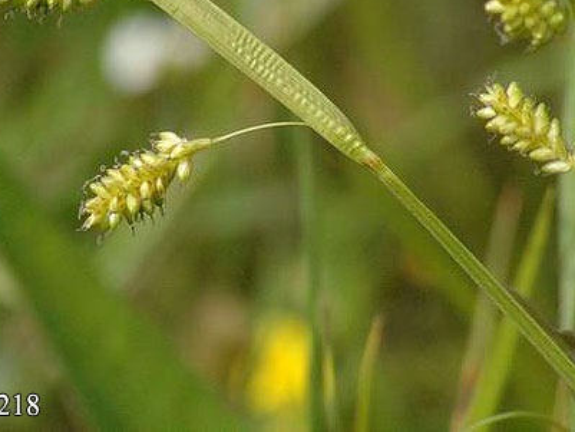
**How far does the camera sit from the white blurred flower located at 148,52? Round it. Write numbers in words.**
thirty-six centimetres

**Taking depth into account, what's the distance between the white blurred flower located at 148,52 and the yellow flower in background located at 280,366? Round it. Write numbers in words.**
nine centimetres

